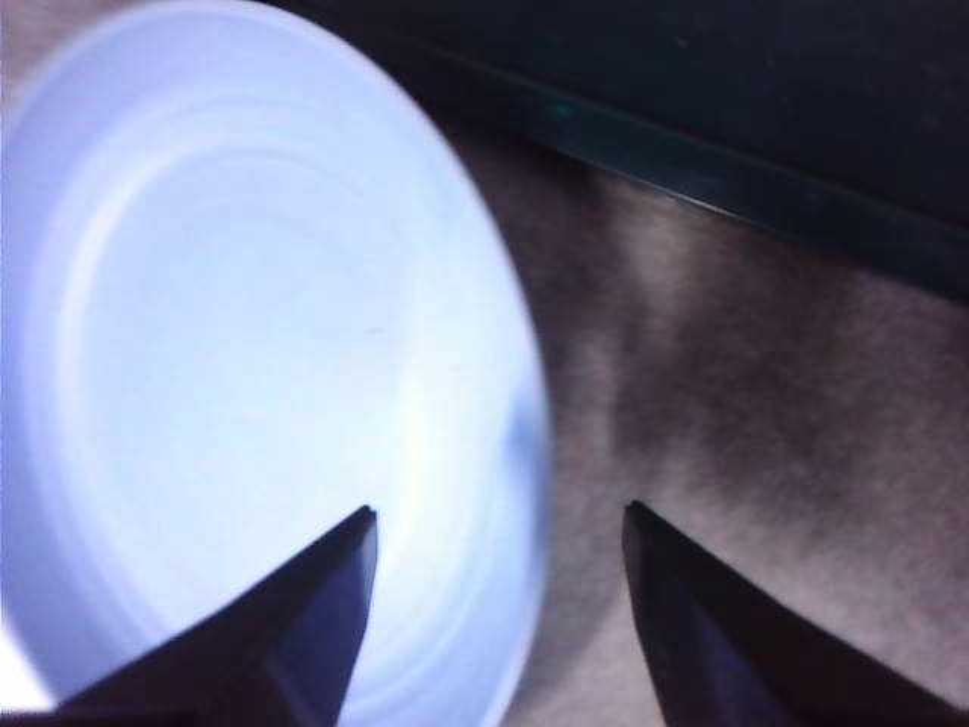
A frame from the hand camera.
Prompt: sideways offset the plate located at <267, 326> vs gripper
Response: 0.060 m to the left

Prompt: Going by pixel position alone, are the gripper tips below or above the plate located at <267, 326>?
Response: below

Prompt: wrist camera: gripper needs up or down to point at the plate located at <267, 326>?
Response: up

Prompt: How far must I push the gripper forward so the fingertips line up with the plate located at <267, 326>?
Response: 0.065 m

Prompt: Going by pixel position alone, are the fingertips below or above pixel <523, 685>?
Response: above

